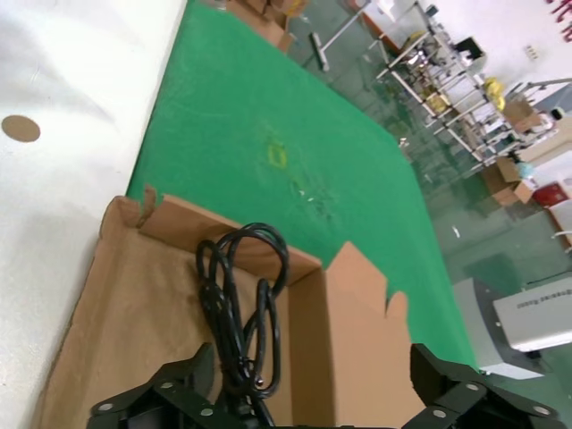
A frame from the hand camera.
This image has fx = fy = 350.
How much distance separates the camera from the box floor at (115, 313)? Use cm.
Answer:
25.6 centimetres, roughly.
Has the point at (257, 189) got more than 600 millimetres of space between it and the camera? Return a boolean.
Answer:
false
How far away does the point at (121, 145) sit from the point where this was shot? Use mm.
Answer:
342 millimetres from the camera.
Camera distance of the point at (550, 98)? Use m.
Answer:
Depth: 5.012 metres.
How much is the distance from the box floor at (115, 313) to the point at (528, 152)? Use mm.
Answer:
Somewhere around 6766 millimetres.
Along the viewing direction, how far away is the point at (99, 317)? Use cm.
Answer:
The point at (99, 317) sits about 24.0 centimetres away.
